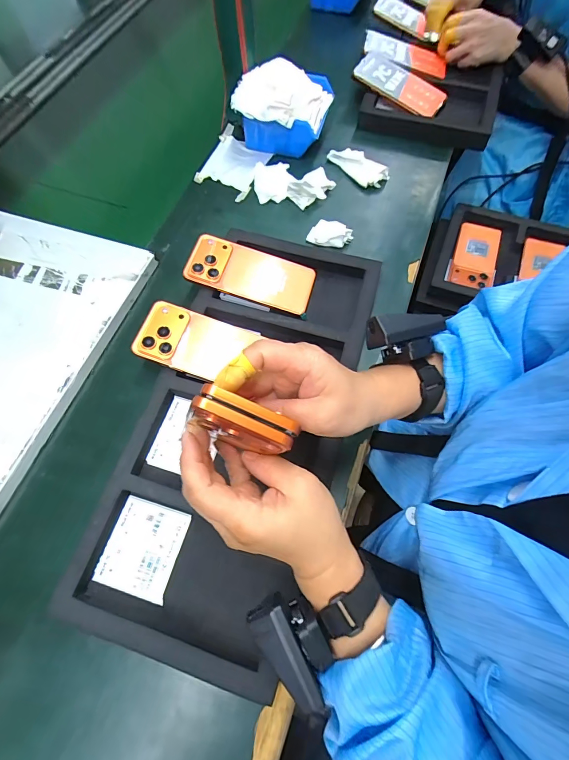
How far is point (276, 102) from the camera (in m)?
0.53
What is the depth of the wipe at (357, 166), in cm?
57.7
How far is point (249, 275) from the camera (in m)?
0.46
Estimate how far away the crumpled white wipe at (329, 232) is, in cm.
52.0
